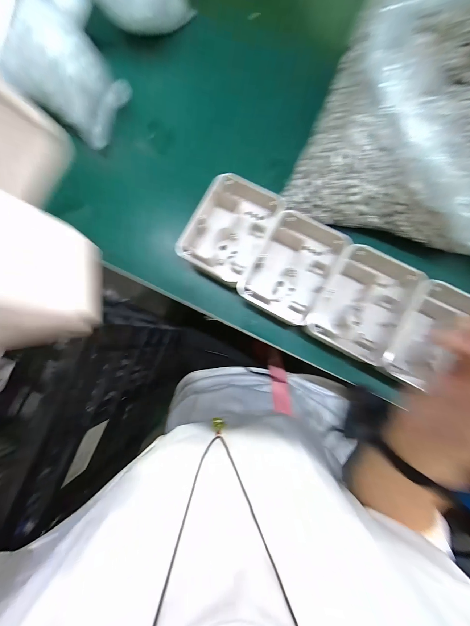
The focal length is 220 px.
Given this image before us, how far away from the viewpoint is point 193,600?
133 mm

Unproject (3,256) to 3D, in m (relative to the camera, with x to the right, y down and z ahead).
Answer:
(-0.082, -0.020, 0.079)

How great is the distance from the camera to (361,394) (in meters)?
0.24

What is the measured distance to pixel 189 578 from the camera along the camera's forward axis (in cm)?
14.2

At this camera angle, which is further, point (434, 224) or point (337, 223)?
point (337, 223)

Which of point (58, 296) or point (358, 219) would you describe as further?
point (358, 219)

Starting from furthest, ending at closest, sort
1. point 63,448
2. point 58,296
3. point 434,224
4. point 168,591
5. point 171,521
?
point 63,448, point 434,224, point 171,521, point 168,591, point 58,296

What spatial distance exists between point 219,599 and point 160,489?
0.09 meters

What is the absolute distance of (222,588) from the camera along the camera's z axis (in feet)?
0.46

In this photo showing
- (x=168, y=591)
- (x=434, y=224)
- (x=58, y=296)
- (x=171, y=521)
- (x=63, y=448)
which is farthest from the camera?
(x=63, y=448)

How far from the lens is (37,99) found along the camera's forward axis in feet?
1.02

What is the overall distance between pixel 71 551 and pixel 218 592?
0.11 m

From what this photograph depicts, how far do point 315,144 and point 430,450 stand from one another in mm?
340

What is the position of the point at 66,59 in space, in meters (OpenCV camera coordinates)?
(-0.213, -0.322, 0.281)

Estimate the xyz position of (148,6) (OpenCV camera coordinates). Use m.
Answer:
(-0.118, -0.420, 0.303)

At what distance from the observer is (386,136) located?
0.758 ft

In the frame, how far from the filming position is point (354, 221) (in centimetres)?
29.6

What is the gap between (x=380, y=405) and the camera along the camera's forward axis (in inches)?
8.42

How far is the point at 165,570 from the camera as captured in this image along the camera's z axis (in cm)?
14.3

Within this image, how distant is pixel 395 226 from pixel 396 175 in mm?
63

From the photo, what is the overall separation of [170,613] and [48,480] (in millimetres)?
260

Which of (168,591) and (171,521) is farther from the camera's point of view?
(171,521)

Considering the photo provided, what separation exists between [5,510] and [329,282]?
0.43 m
